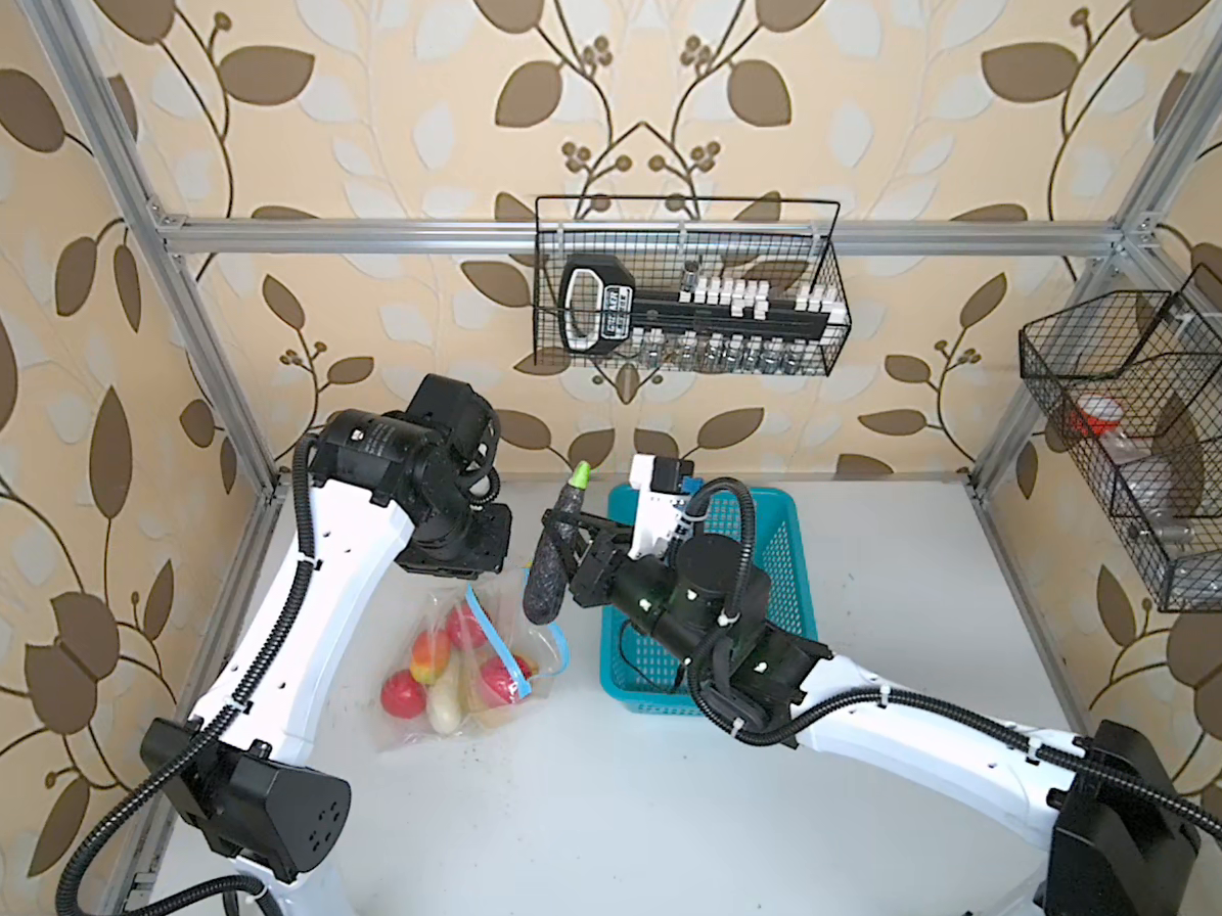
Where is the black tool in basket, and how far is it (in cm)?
(597, 294), 83.6 cm
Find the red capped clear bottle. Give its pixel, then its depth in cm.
(1095, 416), 82.0 cm
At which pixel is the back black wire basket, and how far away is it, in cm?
(678, 283), 81.2 cm
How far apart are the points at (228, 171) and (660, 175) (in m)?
0.511
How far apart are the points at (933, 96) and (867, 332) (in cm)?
30.1
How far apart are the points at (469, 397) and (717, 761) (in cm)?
55.9
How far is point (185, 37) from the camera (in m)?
0.788
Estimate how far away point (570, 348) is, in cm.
89.2
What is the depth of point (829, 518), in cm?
120.2
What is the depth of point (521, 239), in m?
0.912
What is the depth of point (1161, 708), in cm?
89.0
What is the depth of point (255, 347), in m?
1.080
